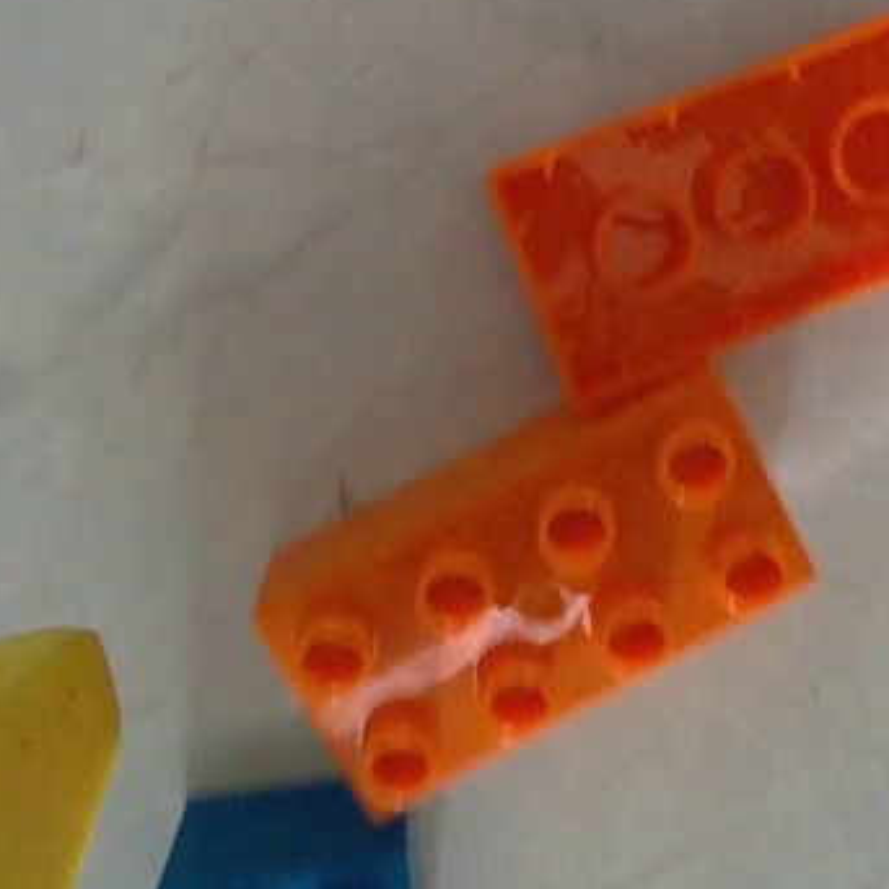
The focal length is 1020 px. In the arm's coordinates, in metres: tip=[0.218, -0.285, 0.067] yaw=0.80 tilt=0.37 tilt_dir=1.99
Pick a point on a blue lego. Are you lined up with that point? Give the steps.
Blue lego: at (288, 859)
Spot straight below the gripper: (517, 567)
Offset right in the image ≈ -0.028 m
Offset up in the image ≈ -0.040 m
Image right, in the arm's axes = (cos(yaw), sin(yaw)) = (cos(0.80), sin(0.80)) = (0.697, 0.717)
Image up, in the arm's axes = (-sin(yaw), cos(yaw)) = (-0.717, 0.697)
Move = offset right × image right + offset up × image up = -0.028 × (0.697, 0.717) + (-0.040) × (-0.717, 0.697) = (0.009, -0.048) m
New position = tip + move = (0.218, -0.285) + (0.009, -0.048) = (0.227, -0.333) m
Length of the move = √(0.009² + (-0.048)²) = 0.049 m
Lined up (within 0.02 m)? 0.049 ≥ 0.02, so no
